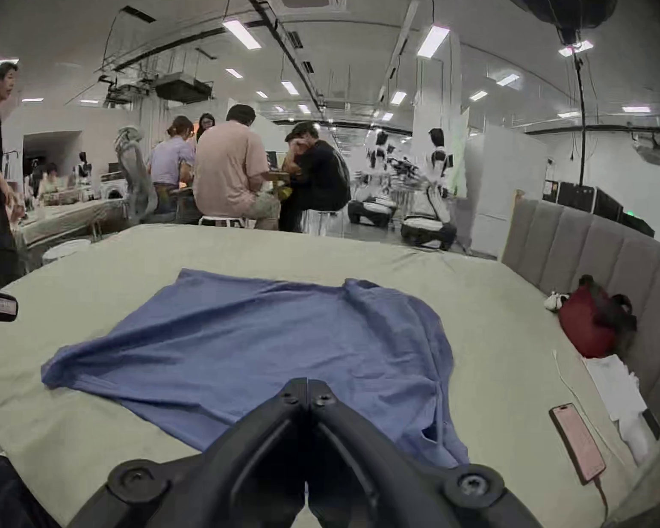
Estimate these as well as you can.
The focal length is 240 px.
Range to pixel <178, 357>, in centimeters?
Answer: 27.7 cm
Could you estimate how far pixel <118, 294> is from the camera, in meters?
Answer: 0.415 m
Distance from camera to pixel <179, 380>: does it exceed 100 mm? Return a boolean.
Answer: true
